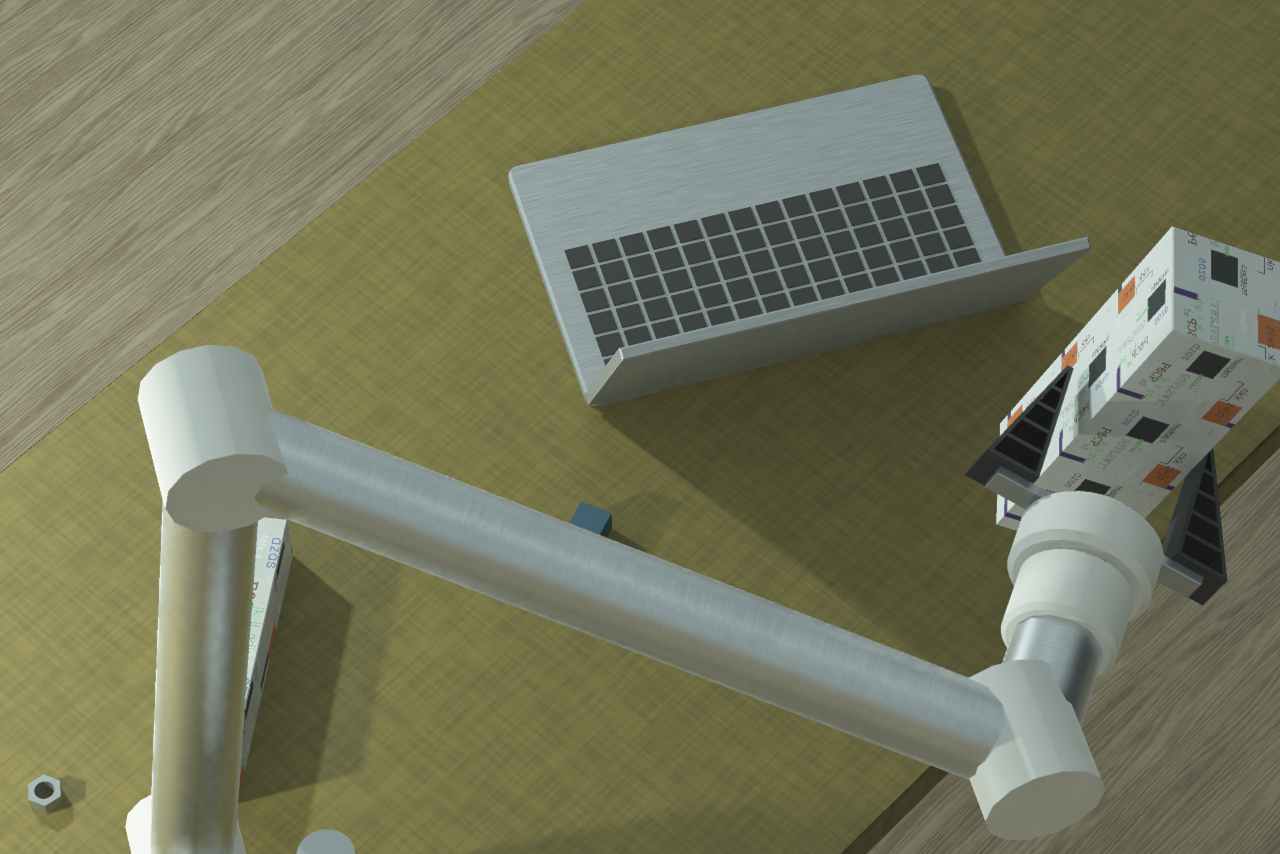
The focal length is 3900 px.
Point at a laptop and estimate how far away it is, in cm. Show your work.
Pixel: (767, 239)
Edges: (546, 288), (975, 185)
Span in pixels = √((975 - 546)² + (288 - 185)²) = 441 px
Real span ≈ 30.0 cm
Distance from the camera = focal length × real span / span in pixels = 3900 × 30.0 / 441 = 265.3 cm
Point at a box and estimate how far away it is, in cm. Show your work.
Pixel: (1160, 373)
Edges: (1060, 491), (1264, 258)
Span in pixels = √((1264 - 1060)² + (491 - 258)²) = 310 px
Real span ≈ 17.6 cm
Distance from the camera = focal length × real span / span in pixels = 3900 × 17.6 / 310 = 221.4 cm
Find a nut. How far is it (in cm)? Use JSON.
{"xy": [42, 786], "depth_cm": 237.0}
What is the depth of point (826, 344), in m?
2.54
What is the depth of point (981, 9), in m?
2.74
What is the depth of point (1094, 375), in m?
2.10
